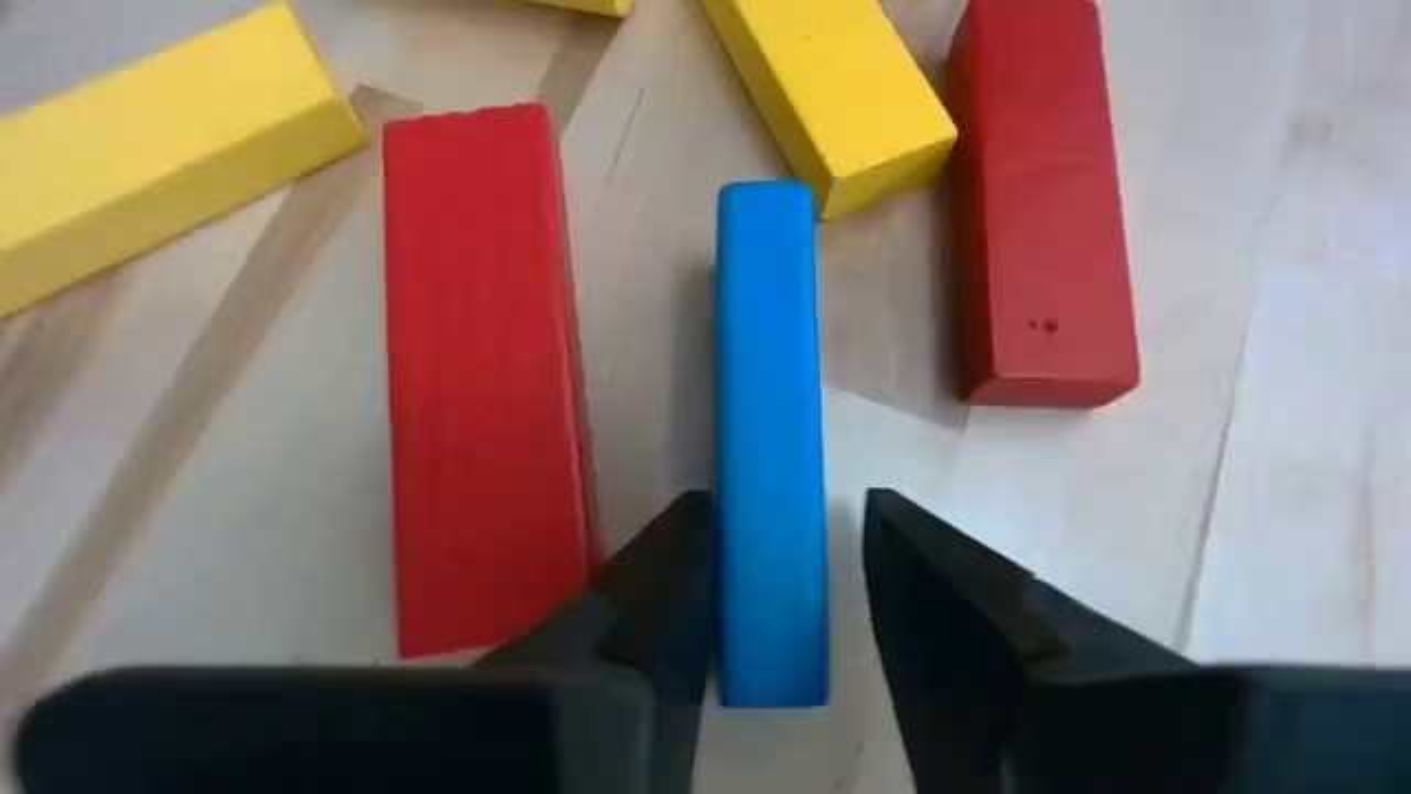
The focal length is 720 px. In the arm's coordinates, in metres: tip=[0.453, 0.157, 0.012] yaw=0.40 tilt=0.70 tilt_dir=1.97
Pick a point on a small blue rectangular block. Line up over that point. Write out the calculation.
Small blue rectangular block: at (772, 519)
Going straight down, the gripper lands at: (784, 522)
Offset right in the picture ~ -0.002 m
Offset up in the picture ~ -0.002 m
Picture right, in the arm's axes = (cos(yaw), sin(yaw)) = (cos(0.40), sin(0.40)) = (0.921, 0.389)
Picture up, in the arm's axes = (-sin(yaw), cos(yaw)) = (-0.389, 0.921)
Move = offset right * picture right + offset up * picture up = -0.002 * (0.921, 0.389) + (-0.002) * (-0.389, 0.921) = (-0.001, -0.003) m
Goal = tip + move = (0.453, 0.157) + (-0.001, -0.003) = (0.452, 0.154) m
Length of the move = sqrt((-0.001)**2 + (-0.003)**2) = 0.003 m
Already lined up (within 0.02 m)? 0.003 < 0.02, so yes
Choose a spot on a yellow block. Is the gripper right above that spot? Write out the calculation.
Yellow block: at (144, 153)
Going straight down, the gripper lands at: (784, 522)
Offset right in the picture ~ -0.107 m
Offset up in the picture ~ 0.060 m
Picture right, in the arm's axes = (cos(yaw), sin(yaw)) = (cos(0.40), sin(0.40)) = (0.921, 0.389)
Picture up, in the arm's axes = (-sin(yaw), cos(yaw)) = (-0.389, 0.921)
Move = offset right * picture right + offset up * picture up = -0.107 * (0.921, 0.389) + 0.060 * (-0.389, 0.921) = (-0.122, 0.014) m
Goal = tip + move = (0.453, 0.157) + (-0.122, 0.014) = (0.331, 0.171) m
Length of the move = sqrt((-0.122)**2 + 0.014**2) = 0.123 m
Lined up (within 0.02 m)? 0.123 >= 0.02, so no
